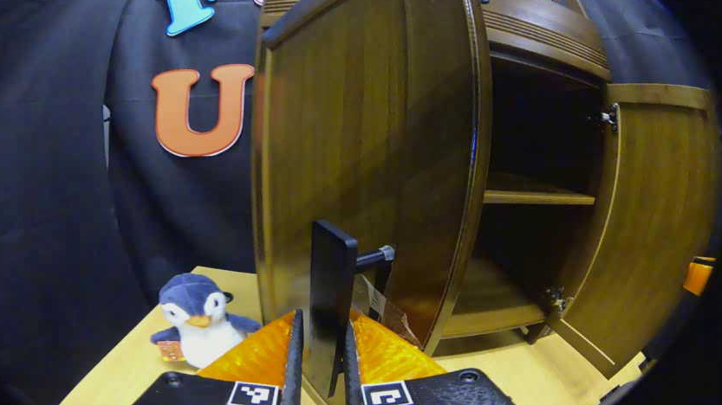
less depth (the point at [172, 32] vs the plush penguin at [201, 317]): The plush penguin at [201, 317].
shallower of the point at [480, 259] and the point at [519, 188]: The point at [519, 188].
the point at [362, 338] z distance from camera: 0.11 metres.
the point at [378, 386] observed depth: 0.07 metres.
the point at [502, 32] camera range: 0.25 metres.
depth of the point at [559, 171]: 0.42 metres.
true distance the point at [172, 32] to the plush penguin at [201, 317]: 0.84 metres.
